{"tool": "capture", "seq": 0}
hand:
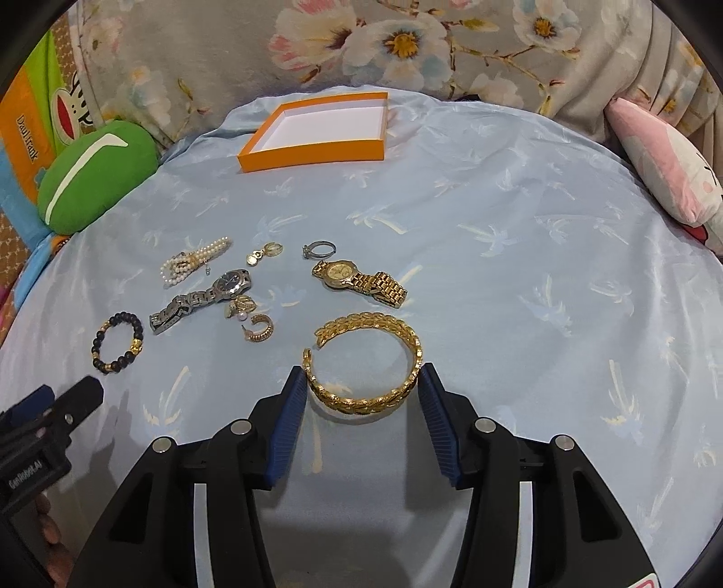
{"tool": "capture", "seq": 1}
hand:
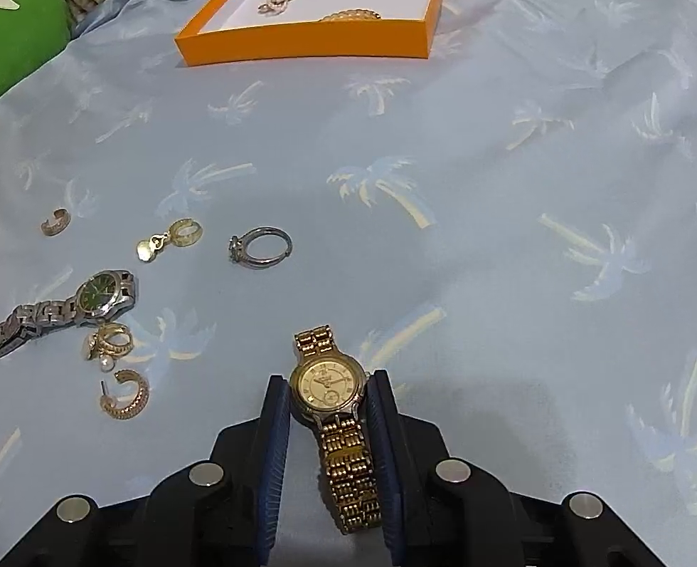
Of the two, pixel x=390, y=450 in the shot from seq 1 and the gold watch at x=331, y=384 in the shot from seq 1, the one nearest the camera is pixel x=390, y=450 in the shot from seq 1.
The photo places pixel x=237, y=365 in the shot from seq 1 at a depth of six inches.
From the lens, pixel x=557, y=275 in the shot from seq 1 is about six inches away.
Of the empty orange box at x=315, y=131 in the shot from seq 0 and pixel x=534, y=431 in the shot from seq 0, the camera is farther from the empty orange box at x=315, y=131 in the shot from seq 0.
